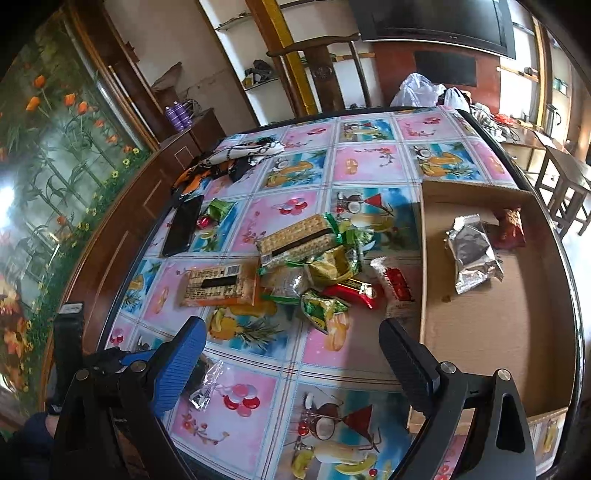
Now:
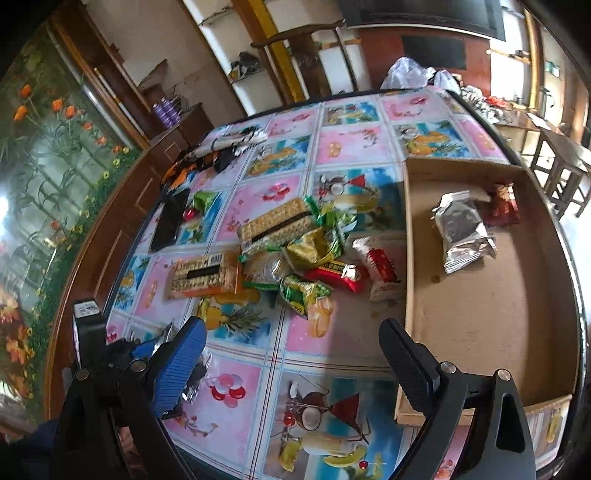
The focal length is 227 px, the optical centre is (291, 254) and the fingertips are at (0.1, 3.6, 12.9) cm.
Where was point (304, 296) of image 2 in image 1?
[324, 312]
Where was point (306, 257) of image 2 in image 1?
[327, 274]
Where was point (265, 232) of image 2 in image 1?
[286, 247]
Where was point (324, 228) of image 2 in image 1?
[345, 247]
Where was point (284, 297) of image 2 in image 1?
[305, 312]
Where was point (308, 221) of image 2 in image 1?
[329, 239]
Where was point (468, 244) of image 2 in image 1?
[478, 266]
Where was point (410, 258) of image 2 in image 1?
[424, 278]
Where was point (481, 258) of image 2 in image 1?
[488, 279]
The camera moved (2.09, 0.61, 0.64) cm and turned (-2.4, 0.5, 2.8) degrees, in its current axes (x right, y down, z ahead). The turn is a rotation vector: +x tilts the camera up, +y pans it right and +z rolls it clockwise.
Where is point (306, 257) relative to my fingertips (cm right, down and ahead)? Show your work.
In image 1: (327, 274)
Lens distortion: small
Without the rotation = (327, 274) rotated by (2.4, -0.5, -2.8) degrees = (326, 263)
Parallax in x = 326 − 306 = 20 px
Pixels from centre = 326 − 291 = 35 px
Depth = (focal length × move right − pixels from centre × move ahead) / parallax = (227 × 2.09 − 35 × 0.64) / 20 = (474.43 − 22.4) / 20 = 452.03 / 20 = 22.6 cm
Right of the camera = (x − centre x) × depth / focal length = (306 − 291) × 22.6 / 227 = 1.5 cm
Down from the camera = (y − centre y) × depth / focal length = (257 − 254) × 22.6 / 227 = 0.3 cm
From the fingertips = (right, down, depth) − fingertips = (1.5, 0.3, 22.6) − (0.1, 3.6, 12.9) = (1.4, -3.3, 9.7) cm
Between the fingers? no
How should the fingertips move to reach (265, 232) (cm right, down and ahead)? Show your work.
In image 1: (286, 247)
Lens distortion: small
Without the rotation = (286, 247) rotated by (2.4, -0.5, -2.8) degrees = (283, 238)
Parallax in x = 283 − 265 = 18 px
Pixels from centre = 283 − 291 = -8 px
Depth = (focal length × move right − pixels from centre × move ahead) / parallax = (227 × 2.09 − (-8) × 0.64) / 18 = (474.43 − (-5.12)) / 18 = 479.55 / 18 = 26.6 cm
Right of the camera = (x − centre x) × depth / focal length = (265 − 291) × 26.6 / 227 = -3.0 cm
Down from the camera = (y − centre y) × depth / focal length = (232 − 254) × 26.6 / 227 = -2.6 cm
From the fingertips = (right, down, depth) − fingertips = (-3.0, -2.6, 26.6) − (0.1, 3.6, 12.9) = (-3.1, -6.2, 13.7) cm
Between the fingers? no
